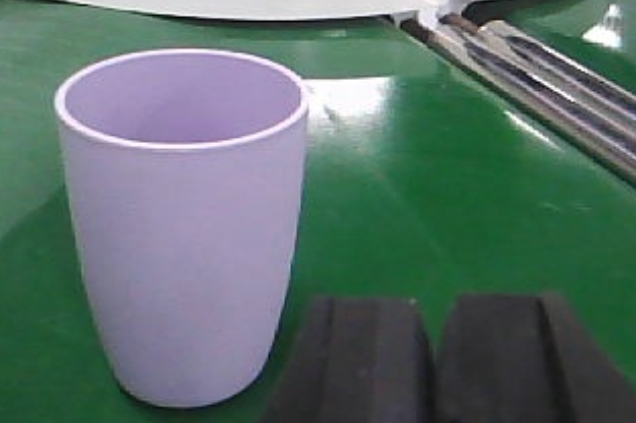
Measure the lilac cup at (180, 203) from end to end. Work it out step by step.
Physical span ≈ 11.9 cm
Edges: (180, 49), (180, 407)
Apparent span = 407 − 49 = 358 px
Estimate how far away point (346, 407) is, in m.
0.093
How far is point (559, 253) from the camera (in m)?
0.436
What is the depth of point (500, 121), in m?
0.552
